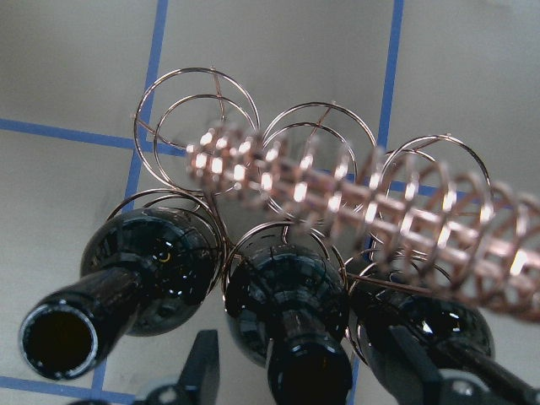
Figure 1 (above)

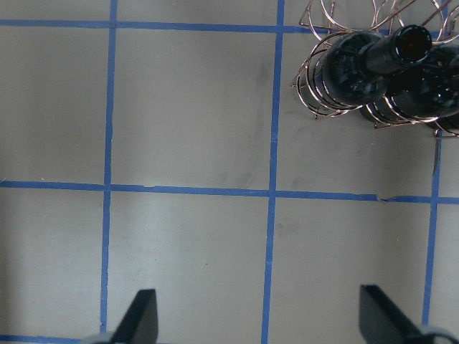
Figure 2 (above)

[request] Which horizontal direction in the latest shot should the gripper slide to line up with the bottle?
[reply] right
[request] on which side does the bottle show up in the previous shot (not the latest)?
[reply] left
